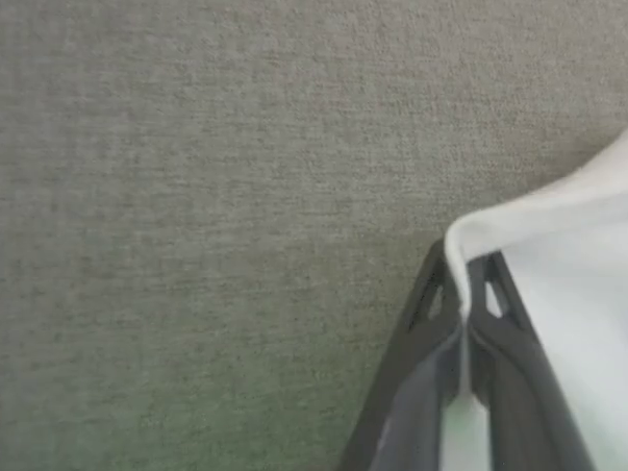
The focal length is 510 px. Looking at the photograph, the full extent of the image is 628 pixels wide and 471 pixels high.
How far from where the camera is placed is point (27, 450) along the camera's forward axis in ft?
0.37

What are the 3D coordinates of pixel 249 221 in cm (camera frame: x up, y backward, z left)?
(0.4, -12.7, 1.4)

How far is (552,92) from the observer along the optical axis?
0.15 m

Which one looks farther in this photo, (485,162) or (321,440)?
(485,162)

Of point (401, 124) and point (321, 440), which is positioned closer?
point (321, 440)

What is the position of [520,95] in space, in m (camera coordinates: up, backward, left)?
(0.043, -0.144, -0.061)

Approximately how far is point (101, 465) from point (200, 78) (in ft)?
0.29

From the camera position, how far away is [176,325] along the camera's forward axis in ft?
0.39

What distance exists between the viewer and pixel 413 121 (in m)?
0.14

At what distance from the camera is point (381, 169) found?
133 mm

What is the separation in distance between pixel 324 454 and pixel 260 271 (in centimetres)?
4.3

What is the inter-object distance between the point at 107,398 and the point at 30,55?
3.18 inches

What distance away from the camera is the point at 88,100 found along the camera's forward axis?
0.13 m

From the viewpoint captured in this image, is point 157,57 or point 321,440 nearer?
point 321,440

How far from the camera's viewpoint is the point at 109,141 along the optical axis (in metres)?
0.13

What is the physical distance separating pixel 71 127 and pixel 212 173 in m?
0.03

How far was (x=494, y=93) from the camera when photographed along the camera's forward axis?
144mm

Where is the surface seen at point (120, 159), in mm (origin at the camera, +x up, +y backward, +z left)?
(17, -129, 43)

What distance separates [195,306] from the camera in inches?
4.76
